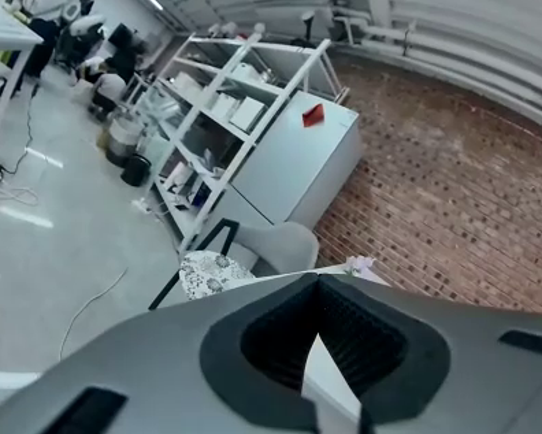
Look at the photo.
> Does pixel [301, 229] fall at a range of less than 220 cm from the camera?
Yes.
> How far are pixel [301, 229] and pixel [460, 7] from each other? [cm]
Approximately 219.4 cm.
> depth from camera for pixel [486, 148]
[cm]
Maybe 101.7 cm.
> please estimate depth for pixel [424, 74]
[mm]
That's 1314 mm.
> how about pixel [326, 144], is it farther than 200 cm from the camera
No.
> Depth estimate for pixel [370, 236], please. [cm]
150.0 cm or so.
